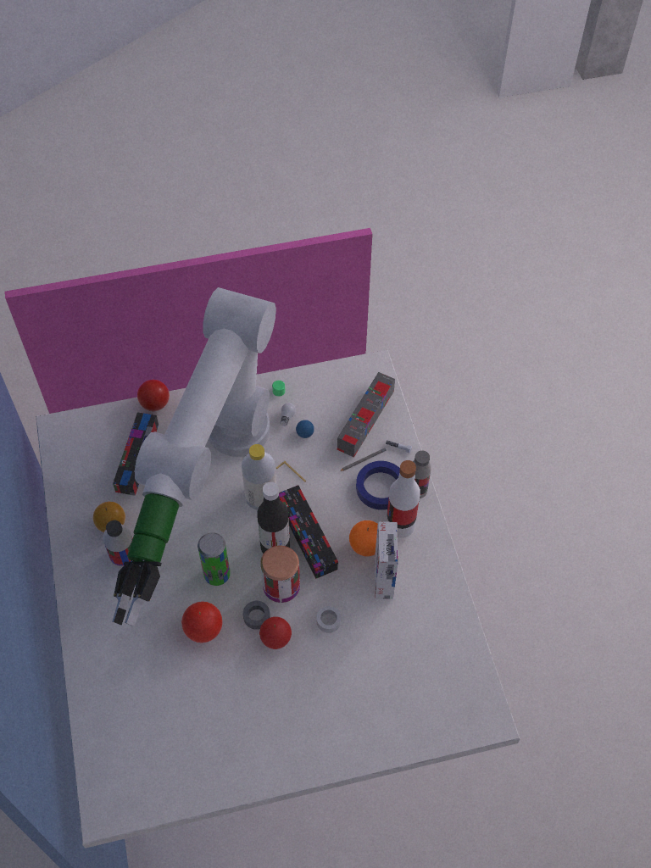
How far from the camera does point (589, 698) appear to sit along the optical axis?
9.590ft

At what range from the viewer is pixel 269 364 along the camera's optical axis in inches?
107.82

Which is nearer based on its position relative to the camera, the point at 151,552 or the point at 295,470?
the point at 151,552

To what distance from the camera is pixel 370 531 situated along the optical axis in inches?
83.50

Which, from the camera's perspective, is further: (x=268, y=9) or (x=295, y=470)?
(x=268, y=9)

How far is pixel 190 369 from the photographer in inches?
105.32

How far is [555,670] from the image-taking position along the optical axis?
116.79 inches

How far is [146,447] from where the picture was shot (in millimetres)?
2012

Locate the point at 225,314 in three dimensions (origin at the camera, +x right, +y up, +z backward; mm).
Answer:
(-192, 229, -2052)

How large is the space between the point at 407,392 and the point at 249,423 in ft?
4.466

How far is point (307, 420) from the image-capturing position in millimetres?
2302

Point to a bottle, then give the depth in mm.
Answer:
(404,500), 2066 mm

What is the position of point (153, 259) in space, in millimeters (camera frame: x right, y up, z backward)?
(-611, 620, -3795)

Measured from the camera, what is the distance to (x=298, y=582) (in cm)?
208.8

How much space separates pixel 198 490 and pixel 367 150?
240.4cm

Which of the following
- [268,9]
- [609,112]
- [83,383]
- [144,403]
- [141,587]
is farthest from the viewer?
[268,9]

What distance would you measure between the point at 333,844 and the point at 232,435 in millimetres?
1152

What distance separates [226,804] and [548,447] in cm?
182.1
